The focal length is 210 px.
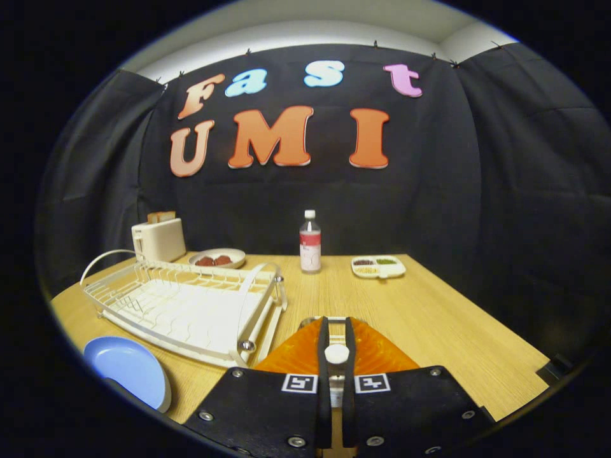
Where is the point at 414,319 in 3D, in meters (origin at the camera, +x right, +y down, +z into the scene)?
(0.189, 0.185, 0.302)

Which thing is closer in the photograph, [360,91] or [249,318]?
[249,318]

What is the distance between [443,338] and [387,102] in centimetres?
93.5

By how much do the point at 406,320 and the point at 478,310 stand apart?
16.7 centimetres

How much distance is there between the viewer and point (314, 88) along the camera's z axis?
696mm

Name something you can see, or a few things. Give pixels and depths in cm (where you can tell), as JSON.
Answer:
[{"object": "wooden worktop", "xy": [431, 319], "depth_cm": 29.0}, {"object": "white spoon handle", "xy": [336, 354]}, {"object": "round blue plate", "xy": [127, 369]}, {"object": "ribbed orange basket", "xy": [367, 353], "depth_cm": 8.8}, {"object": "empty white wire dish rack", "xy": [183, 305]}]

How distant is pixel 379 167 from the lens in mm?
723

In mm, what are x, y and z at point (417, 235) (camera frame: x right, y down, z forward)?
(445, 28, 744)

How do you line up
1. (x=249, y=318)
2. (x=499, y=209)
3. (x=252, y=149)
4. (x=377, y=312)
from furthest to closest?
(x=252, y=149)
(x=499, y=209)
(x=377, y=312)
(x=249, y=318)

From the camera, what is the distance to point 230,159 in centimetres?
78.9

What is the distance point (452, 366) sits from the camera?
0.162 meters

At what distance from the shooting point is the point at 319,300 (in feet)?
1.337

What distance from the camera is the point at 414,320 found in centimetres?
29.9

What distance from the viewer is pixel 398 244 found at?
76.1cm

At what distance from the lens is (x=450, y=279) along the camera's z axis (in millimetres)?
704

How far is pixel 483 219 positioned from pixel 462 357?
2.231ft

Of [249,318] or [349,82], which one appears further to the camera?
[349,82]

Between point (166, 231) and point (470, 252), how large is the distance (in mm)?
1165
